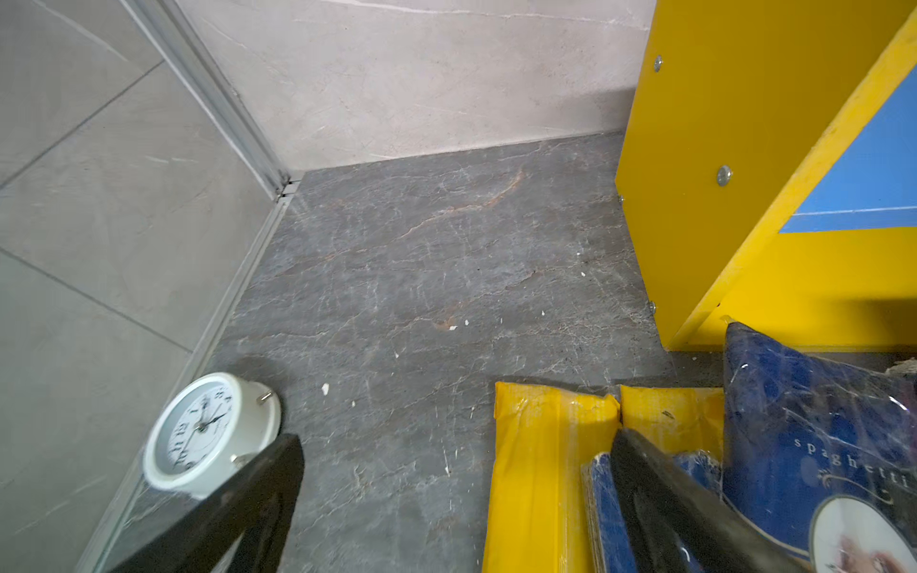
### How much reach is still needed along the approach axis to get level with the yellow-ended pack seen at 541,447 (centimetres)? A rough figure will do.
8cm

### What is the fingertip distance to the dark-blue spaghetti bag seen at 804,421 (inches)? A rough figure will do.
7in

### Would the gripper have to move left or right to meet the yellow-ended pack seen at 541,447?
Right

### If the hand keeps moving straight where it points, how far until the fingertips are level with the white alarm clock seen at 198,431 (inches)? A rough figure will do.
5in

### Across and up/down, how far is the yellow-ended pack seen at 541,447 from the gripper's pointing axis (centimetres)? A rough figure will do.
Right by 6cm; down by 11cm

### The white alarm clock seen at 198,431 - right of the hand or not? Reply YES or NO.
NO

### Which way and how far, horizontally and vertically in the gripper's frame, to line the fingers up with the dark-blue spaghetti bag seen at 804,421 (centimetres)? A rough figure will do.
Right by 17cm; down by 4cm

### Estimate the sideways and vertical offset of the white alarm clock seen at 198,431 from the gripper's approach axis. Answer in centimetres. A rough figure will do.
Left by 21cm; down by 14cm

